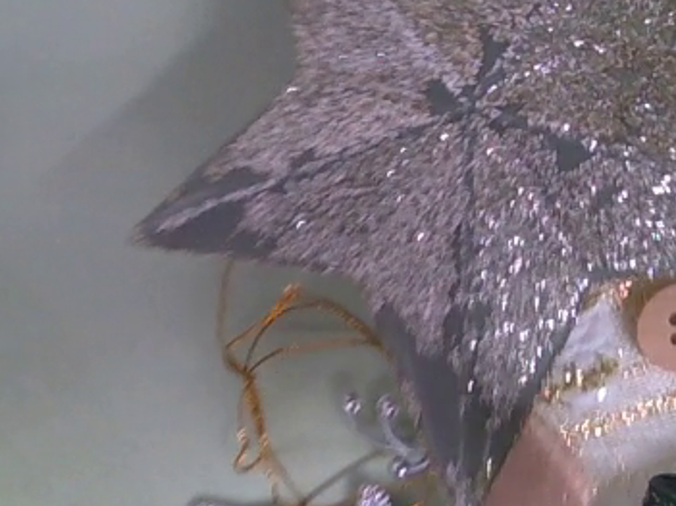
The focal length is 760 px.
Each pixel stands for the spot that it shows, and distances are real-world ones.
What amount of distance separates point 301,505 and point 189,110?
0.267 ft

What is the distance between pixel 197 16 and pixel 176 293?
0.174ft

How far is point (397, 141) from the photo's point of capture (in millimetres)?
105

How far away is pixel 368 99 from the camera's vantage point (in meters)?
0.11

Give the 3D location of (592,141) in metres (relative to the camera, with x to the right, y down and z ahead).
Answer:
(0.032, -0.014, 0.099)

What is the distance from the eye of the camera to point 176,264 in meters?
0.15

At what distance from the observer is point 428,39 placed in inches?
4.10

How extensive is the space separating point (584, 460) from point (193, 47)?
100mm

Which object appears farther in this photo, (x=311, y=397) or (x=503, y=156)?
(x=311, y=397)

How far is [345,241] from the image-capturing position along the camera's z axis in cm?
10.9

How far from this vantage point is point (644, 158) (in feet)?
0.32

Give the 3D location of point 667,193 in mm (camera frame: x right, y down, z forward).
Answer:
(41, -7, 98)

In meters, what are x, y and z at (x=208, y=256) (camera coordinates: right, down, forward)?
(-0.025, 0.001, 0.146)

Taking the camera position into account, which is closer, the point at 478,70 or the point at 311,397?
the point at 478,70

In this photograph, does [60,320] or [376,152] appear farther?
[60,320]

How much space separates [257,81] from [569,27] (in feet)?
0.19

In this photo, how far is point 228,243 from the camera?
4.51 inches

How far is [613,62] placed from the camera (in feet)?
0.34

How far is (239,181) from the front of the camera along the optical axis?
0.11m

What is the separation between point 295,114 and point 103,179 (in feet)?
0.17

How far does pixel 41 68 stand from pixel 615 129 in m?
0.10
